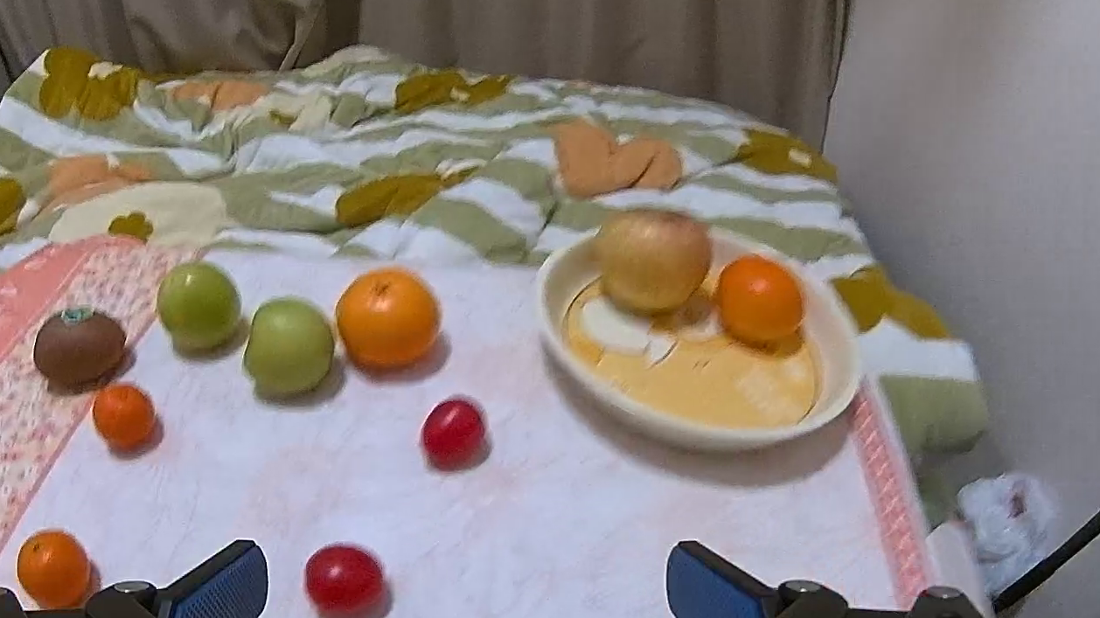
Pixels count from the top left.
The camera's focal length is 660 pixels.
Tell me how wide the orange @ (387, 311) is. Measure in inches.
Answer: ~2 in
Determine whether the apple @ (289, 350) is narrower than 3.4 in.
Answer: yes
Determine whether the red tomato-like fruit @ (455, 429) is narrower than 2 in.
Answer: yes
